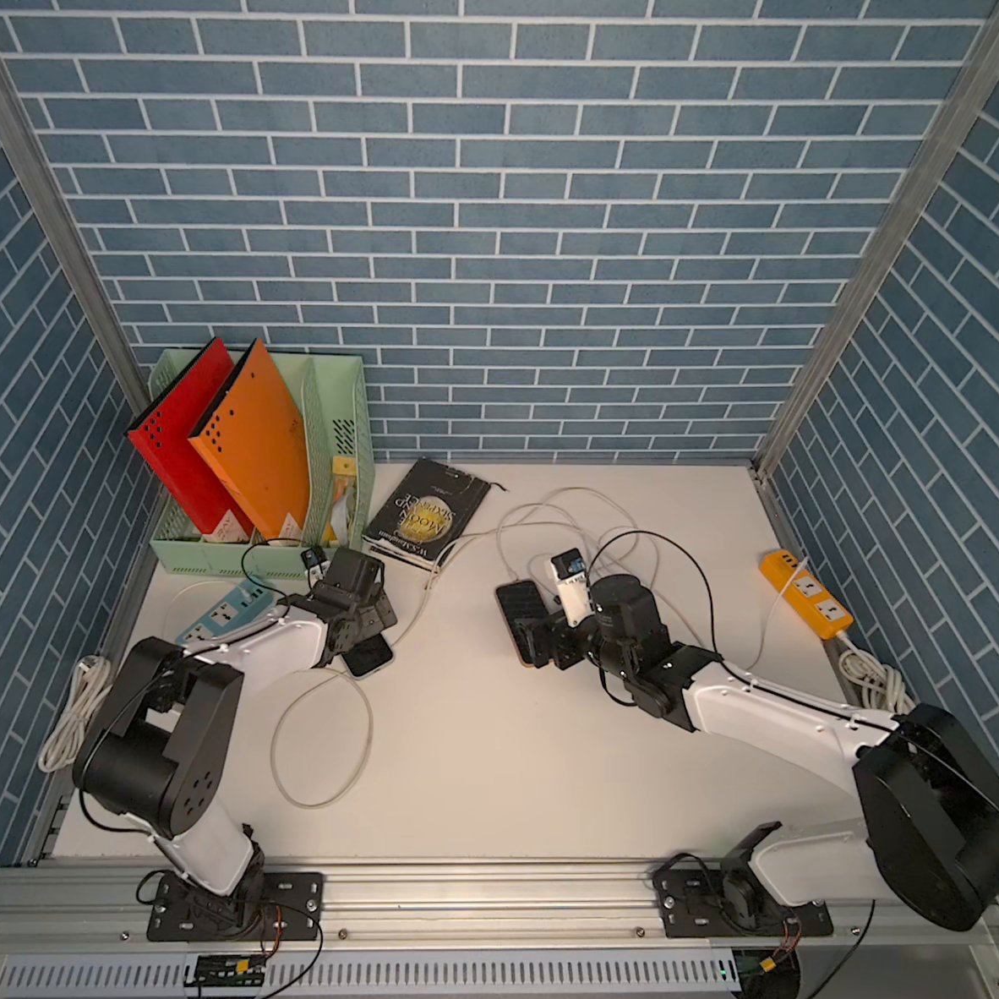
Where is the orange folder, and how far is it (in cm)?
(242, 439), 86.6 cm
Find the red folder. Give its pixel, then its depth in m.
(159, 436), 0.876 m
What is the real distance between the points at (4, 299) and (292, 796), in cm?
74.8
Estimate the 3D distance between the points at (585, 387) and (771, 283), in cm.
32.9
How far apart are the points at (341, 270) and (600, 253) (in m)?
0.40
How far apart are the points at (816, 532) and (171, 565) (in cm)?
113.9
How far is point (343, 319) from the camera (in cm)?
102.1
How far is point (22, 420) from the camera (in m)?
0.83
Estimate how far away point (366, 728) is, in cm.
89.8
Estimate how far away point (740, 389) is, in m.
1.14
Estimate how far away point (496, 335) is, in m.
1.05
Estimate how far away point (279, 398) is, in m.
1.06
